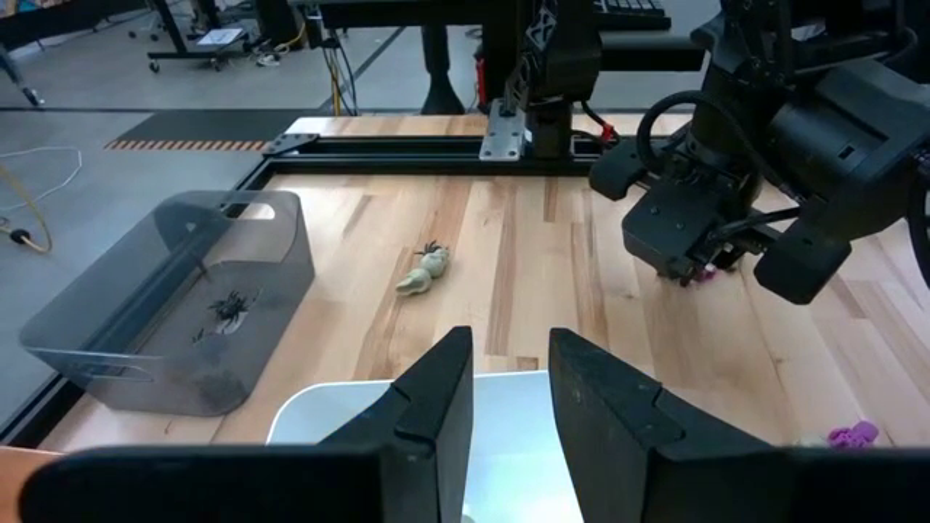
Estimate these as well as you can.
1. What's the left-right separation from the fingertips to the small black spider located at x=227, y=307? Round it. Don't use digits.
Left: twenty-four centimetres
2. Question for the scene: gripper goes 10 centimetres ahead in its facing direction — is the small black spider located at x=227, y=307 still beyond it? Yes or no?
Yes
